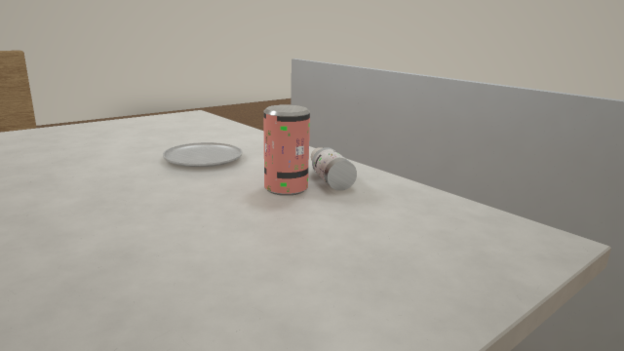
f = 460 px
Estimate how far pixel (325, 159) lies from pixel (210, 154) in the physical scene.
Approx. 9.9 inches
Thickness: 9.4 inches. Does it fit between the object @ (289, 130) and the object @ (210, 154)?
No
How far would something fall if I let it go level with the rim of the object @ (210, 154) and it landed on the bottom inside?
Approx. 0.4 inches
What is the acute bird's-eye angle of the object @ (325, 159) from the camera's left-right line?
Approx. 72 degrees
